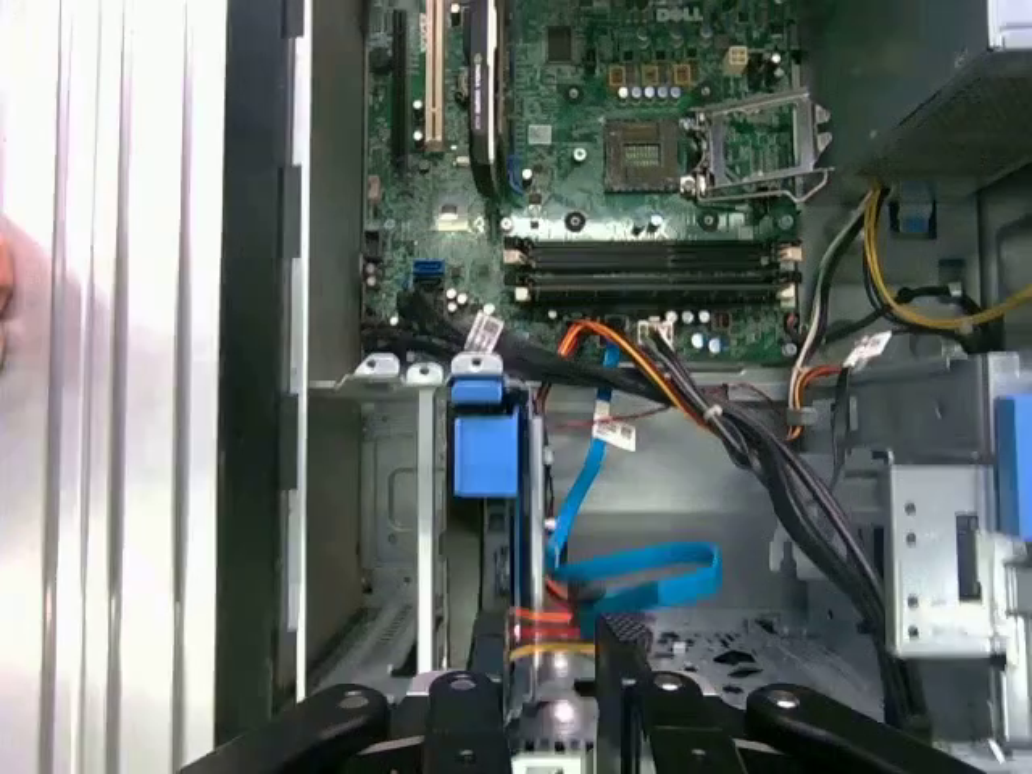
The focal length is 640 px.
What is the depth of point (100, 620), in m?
0.378
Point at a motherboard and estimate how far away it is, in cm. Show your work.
Position in the image: (600, 160)
Edge pixels: (366, 173), (805, 183)
Size in the image = sqrt((805 - 366)^2 + (183 - 173)^2) = 439 px
Real size ≈ 24.3 cm
Distance = focal length * real size / size in the image = 640 * 24.3 / 439 = 35.4 cm
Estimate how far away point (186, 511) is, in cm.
38.0
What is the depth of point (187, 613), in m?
0.376
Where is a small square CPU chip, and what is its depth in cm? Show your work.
Position in the image: (642, 149)
Edge pixels: (605, 155), (679, 155)
Size in the image = 679 - 605 = 74 px
Real size ≈ 4.2 cm
Distance = focal length * real size / size in the image = 640 * 4.2 / 74 = 36.3 cm
